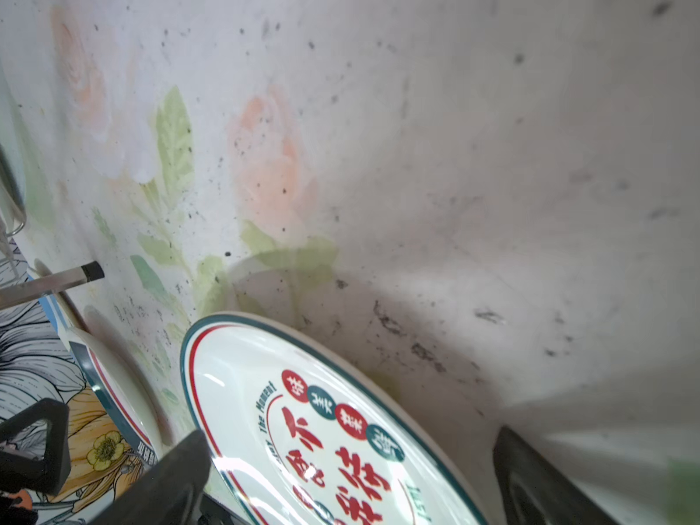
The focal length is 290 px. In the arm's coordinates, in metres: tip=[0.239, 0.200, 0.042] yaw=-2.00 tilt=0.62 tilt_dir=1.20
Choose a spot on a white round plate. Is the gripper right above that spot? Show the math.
White round plate: pixel (322, 454)
Where the gripper would land: (390, 382)
Error right in the image ≈ -0.030 m
Error up in the image ≈ -0.058 m
Image right, in the arm's axes = (cos(yaw), sin(yaw)) = (cos(-2.00), sin(-2.00)) = (-0.416, -0.909)
Image up, in the arm's axes = (-sin(yaw), cos(yaw)) = (0.909, -0.416)
Move = error right × image right + error up × image up = -0.030 × (-0.416, -0.909) + (-0.058) × (0.909, -0.416) = (-0.040, 0.051) m
Target = tip + move = (0.239, 0.200) + (-0.040, 0.051) = (0.199, 0.251) m
Distance to move = √((-0.040)² + 0.051²) = 0.065 m
Lined up (within 0.02 m)? 0.065 ≥ 0.02, so no
